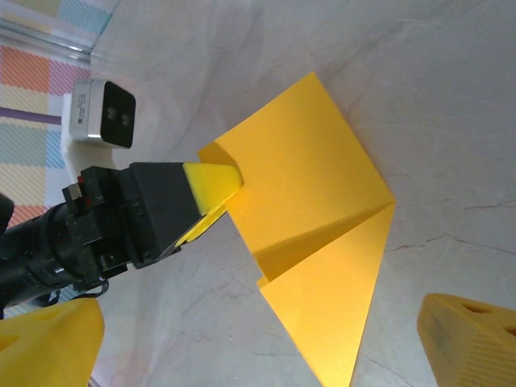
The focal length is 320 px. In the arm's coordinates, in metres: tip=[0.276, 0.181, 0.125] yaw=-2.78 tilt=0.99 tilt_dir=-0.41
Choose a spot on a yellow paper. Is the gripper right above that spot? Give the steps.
Yellow paper: pixel (310, 211)
Going straight down, the gripper lands at: (417, 282)
Gap right in the picture: about -0.053 m
Gap up in the picture: about 0.041 m
Picture right, in the arm's axes = (cos(yaw), sin(yaw)) = (cos(-2.78), sin(-2.78)) = (-0.935, -0.354)
Picture up, in the arm's axes = (-sin(yaw), cos(yaw)) = (0.354, -0.935)
Move = gap right * picture right + gap up * picture up = -0.053 * (-0.935, -0.354) + 0.041 * (0.354, -0.935) = (0.064, -0.020) m
New position = tip + move = (0.276, 0.181) + (0.064, -0.020) = (0.340, 0.161) m
Distance to move = sqrt(0.064^2 + (-0.020)^2) = 0.067 m
Lined up (within 0.02 m)? 0.067 >= 0.02, so no
